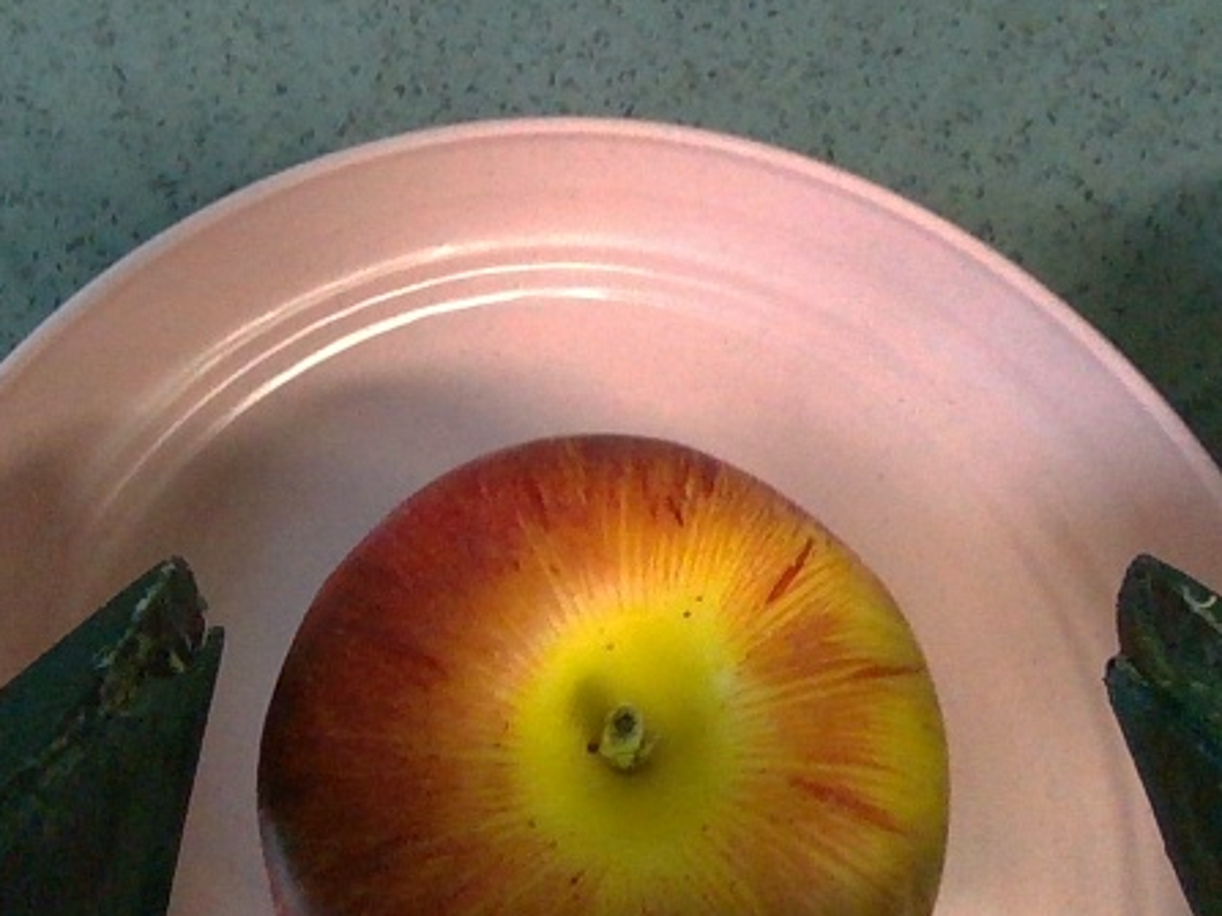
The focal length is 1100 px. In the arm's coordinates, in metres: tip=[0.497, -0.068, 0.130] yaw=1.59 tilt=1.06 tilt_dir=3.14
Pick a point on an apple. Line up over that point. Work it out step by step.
Apple: pixel (602, 725)
Going straight down, the gripper lands at: (639, 572)
Gap right in the picture ≈ -0.004 m
Gap up in the picture ≈ -0.014 m
Picture right, in the arm's axes = (cos(yaw), sin(yaw)) = (cos(1.59), sin(1.59)) = (-0.019, 1.000)
Picture up, in the arm's axes = (-sin(yaw), cos(yaw)) = (-1.000, -0.019)
Move = gap right * picture right + gap up * picture up = -0.004 * (-0.019, 1.000) + (-0.014) * (-1.000, -0.019) = (0.014, -0.004) m
Target = tip + move = (0.497, -0.068) + (0.014, -0.004) = (0.511, -0.072) m
Length of the move = sqrt(0.014^2 + (-0.004)^2) = 0.015 m
Already lined up (within 0.02 m)? 0.015 < 0.02, so yes
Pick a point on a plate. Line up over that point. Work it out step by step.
Plate: pixel (490, 288)
Going straight down, the gripper lands at: (639, 572)
Gap right in the picture ≈ -0.016 m
Gap up in the picture ≈ 0.066 m
Picture right, in the arm's axes = (cos(yaw), sin(yaw)) = (cos(1.59), sin(1.59)) = (-0.019, 1.000)
Picture up, in the arm's axes = (-sin(yaw), cos(yaw)) = (-1.000, -0.019)
Move = gap right * picture right + gap up * picture up = -0.016 * (-0.019, 1.000) + 0.066 * (-1.000, -0.019) = (-0.066, -0.017) m
Target = tip + move = (0.497, -0.068) + (-0.066, -0.017) = (0.431, -0.085) m
Length of the move = sqrt((-0.066)^2 + (-0.017)^2) = 0.068 m
Already lined up (within 0.02 m)? 0.068 >= 0.02, so no
